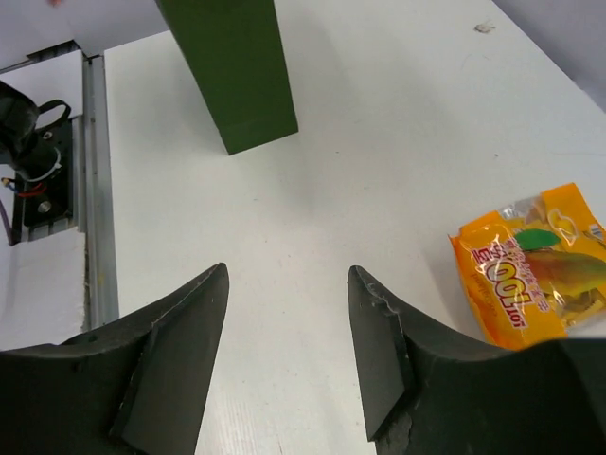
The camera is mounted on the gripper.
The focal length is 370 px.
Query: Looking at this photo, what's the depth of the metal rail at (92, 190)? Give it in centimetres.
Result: 57 cm
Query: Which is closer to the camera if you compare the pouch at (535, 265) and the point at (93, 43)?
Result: the pouch at (535, 265)
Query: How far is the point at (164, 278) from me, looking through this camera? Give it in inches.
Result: 19 in
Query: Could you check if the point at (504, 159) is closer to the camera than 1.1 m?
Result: yes
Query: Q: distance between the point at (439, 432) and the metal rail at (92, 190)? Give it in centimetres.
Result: 62 cm
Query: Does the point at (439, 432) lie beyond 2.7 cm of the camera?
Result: yes
